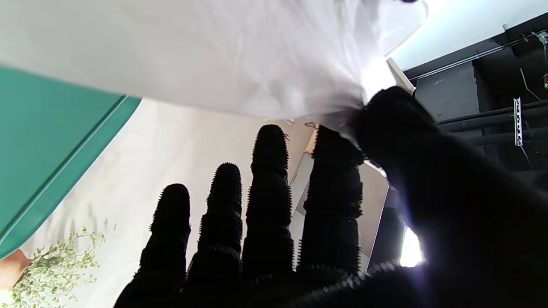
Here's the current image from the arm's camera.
measured depth of the point at <31, 211>	31cm
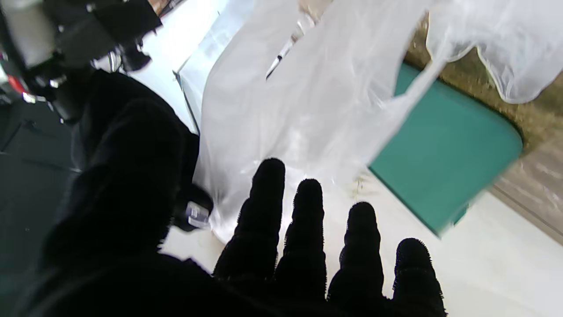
measured depth of the point at <510, 123>	26cm
